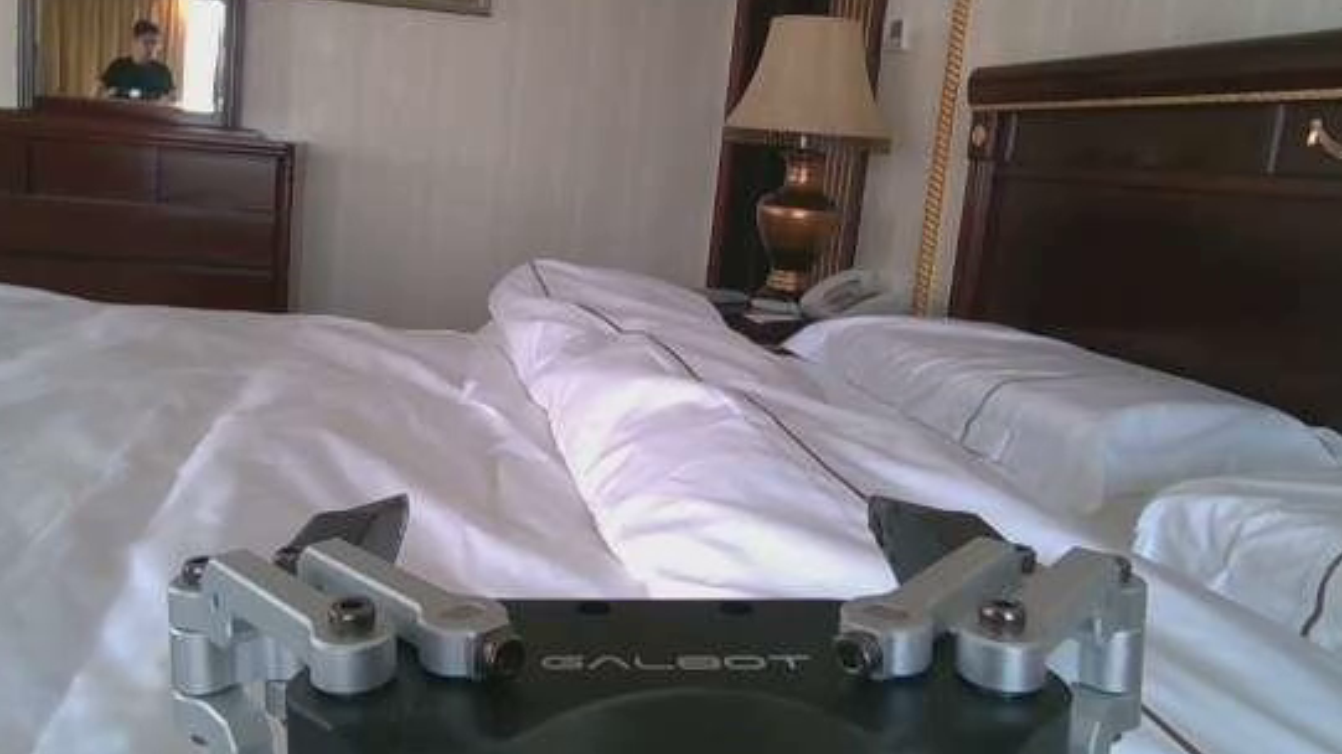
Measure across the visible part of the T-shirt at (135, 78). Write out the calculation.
Actual span ≈ 22.5 cm
Endpoints: (102, 78), (172, 78)
Apparent span = 172 − 102 = 70 px
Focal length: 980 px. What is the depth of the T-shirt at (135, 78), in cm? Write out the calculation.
Depth = focal length × actual span ÷ apparent span = 980 × 22.5 ÷ 70 = 315.0 cm
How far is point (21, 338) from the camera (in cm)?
127.4
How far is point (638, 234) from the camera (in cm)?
377.4
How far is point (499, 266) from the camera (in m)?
3.69
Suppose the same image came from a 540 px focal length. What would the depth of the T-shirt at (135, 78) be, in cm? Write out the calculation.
Depth = focal length × actual span ÷ apparent span = 540 × 22.5 ÷ 70 = 173.6 cm
